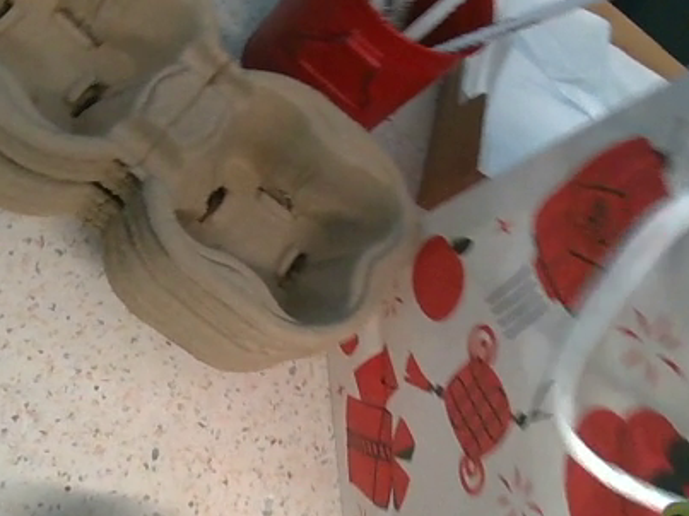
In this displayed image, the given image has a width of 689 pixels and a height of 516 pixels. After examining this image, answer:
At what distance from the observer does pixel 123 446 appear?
11.78 inches

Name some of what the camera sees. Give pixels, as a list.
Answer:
- pulp cup carriers (226, 238)

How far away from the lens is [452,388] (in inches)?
10.70

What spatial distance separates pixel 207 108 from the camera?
0.259m

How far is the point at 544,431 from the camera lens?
0.228 meters

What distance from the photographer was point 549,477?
225mm

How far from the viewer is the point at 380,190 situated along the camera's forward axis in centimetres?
29.3

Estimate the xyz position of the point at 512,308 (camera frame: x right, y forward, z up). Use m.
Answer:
(0.061, 0.247, -0.019)

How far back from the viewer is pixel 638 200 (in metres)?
0.201

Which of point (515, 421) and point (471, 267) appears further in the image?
point (471, 267)

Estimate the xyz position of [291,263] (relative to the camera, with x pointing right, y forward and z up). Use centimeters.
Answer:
(-2.4, 30.0, -0.3)

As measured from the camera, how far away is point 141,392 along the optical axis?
1.018ft

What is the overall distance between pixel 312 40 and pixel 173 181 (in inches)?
4.74

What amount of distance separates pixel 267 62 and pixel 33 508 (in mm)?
248

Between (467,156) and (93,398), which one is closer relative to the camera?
(93,398)

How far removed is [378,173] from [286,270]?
0.193 feet

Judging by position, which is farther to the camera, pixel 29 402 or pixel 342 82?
pixel 342 82

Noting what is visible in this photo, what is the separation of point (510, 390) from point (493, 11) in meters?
0.198
